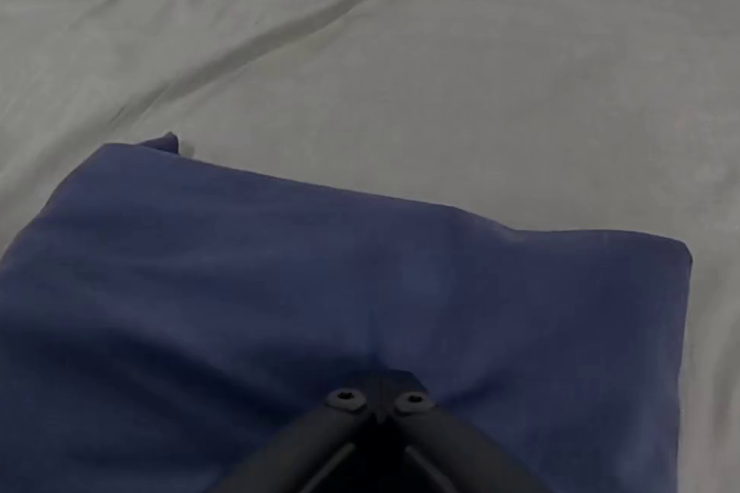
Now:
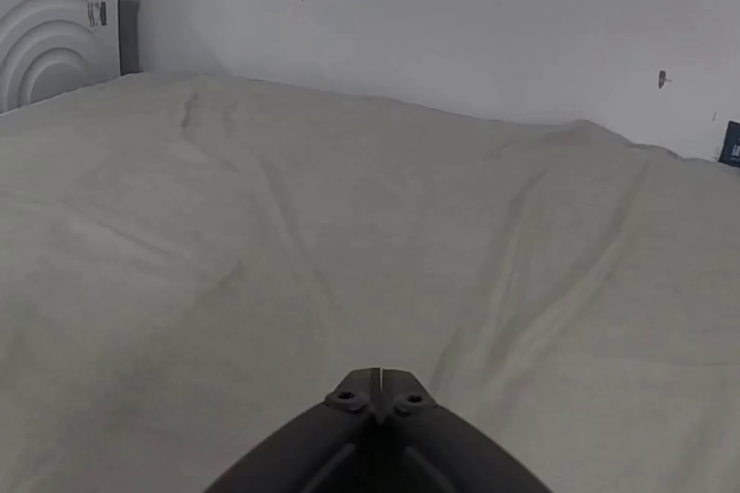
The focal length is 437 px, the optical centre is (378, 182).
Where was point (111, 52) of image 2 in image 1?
out of view
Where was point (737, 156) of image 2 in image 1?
out of view
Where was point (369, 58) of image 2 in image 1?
out of view
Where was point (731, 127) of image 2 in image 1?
out of view
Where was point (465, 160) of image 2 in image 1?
out of view
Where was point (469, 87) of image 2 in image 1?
out of view
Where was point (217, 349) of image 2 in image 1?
[90, 37]
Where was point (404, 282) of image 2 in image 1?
out of view
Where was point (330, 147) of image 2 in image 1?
out of view
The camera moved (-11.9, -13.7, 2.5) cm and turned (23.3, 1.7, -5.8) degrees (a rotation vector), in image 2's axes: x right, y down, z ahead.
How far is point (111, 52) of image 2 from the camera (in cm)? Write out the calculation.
In image 1: out of view, so can't triangulate
Depth by eye: about 118.5 cm
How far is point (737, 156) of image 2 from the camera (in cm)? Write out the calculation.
In image 1: out of view, so can't triangulate
Depth by eye: about 89.7 cm
